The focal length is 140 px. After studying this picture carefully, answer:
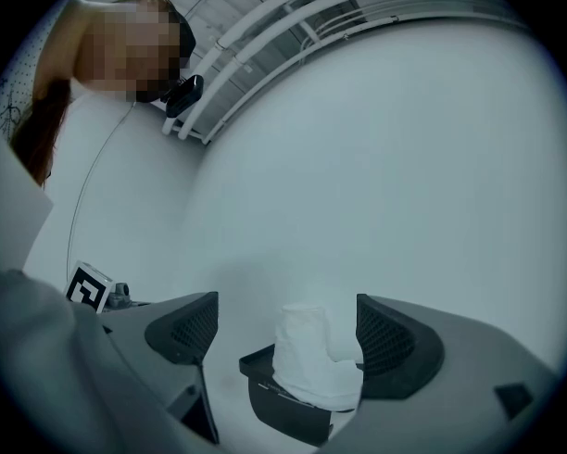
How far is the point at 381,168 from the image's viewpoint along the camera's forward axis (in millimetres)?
221

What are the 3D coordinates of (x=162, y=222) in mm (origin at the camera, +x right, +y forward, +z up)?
(-956, 903, 34)

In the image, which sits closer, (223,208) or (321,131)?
(321,131)

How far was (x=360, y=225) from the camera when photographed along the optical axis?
21.9cm

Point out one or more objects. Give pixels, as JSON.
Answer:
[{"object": "holder", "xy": [281, 409]}, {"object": "roll", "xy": [308, 361]}]

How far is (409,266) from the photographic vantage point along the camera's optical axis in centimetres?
15.8

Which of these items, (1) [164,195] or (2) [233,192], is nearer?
(2) [233,192]

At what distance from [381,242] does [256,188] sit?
378mm

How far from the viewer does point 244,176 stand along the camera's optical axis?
1.718 feet

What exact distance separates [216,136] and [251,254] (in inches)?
59.82

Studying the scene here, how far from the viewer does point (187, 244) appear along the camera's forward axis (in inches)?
28.68

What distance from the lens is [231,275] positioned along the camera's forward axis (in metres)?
0.387

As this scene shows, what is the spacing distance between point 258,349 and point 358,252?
11.97 inches

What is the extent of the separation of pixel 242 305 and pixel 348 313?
258 mm

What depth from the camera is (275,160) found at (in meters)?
0.426

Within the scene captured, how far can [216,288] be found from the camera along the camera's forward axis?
415mm

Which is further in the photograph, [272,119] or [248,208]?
[272,119]

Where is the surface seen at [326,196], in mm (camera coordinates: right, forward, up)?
(88, 276, 62)
